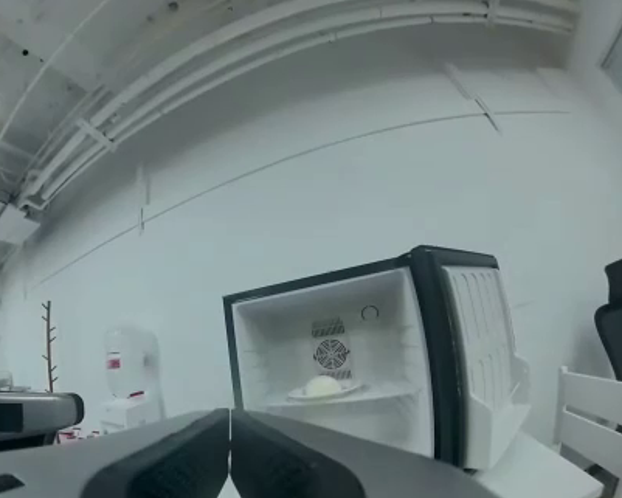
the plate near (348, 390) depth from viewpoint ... 1.5 feet
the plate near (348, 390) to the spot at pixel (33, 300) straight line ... 11.7 feet
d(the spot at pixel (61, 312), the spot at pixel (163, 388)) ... 5.1 feet
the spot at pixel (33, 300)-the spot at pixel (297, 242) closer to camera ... the spot at pixel (297, 242)
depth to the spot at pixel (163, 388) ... 3.4 feet
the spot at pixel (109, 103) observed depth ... 3.6 feet
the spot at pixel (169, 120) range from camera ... 5.8 feet
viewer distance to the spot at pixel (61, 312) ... 4.5 feet
